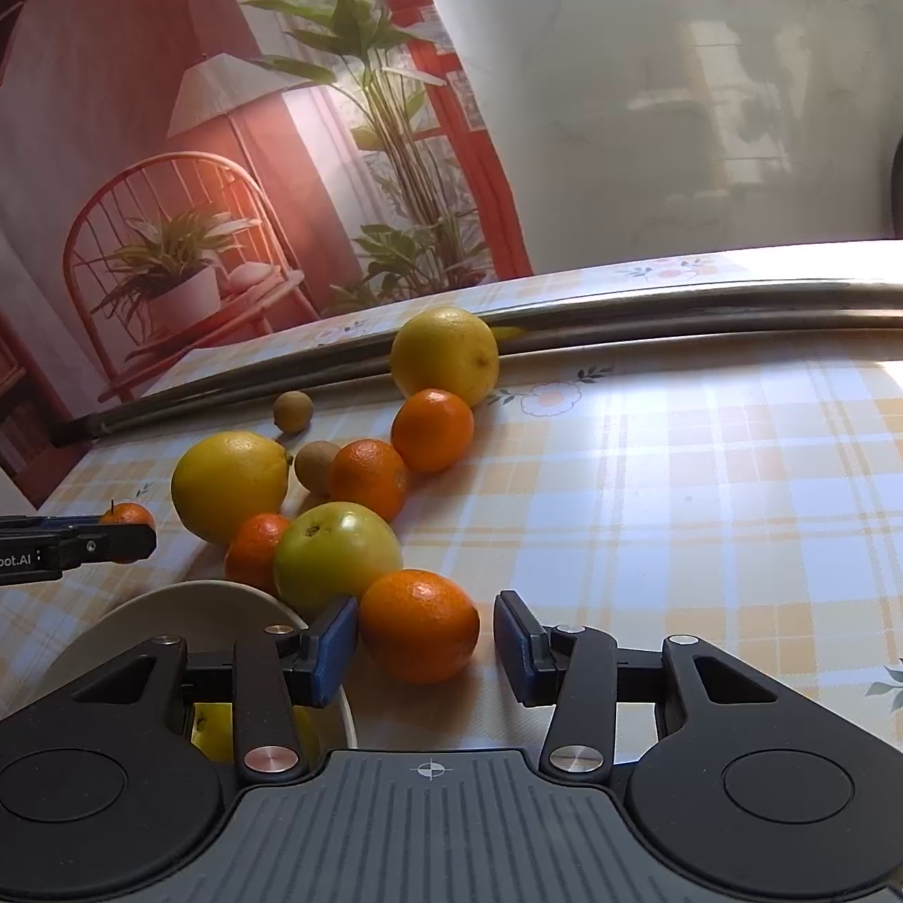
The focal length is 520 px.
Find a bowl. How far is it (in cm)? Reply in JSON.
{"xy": [207, 612], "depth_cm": 19.7}
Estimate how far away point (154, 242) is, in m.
0.772
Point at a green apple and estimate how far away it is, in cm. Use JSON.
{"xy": [338, 547], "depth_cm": 17.2}
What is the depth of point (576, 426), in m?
0.234
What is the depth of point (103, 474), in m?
0.423
